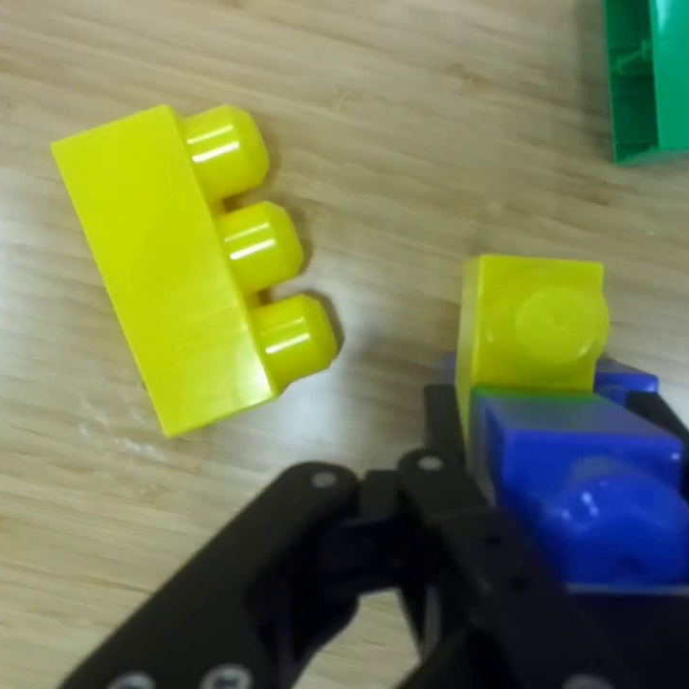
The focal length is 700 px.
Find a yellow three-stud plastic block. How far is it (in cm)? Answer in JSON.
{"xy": [150, 272], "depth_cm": 21.4}
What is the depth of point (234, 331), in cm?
21.7
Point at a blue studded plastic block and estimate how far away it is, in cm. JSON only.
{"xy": [600, 489], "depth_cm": 11.9}
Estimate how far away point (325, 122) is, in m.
0.238
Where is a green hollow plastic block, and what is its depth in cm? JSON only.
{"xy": [680, 76], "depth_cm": 21.1}
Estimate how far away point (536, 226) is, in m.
0.245
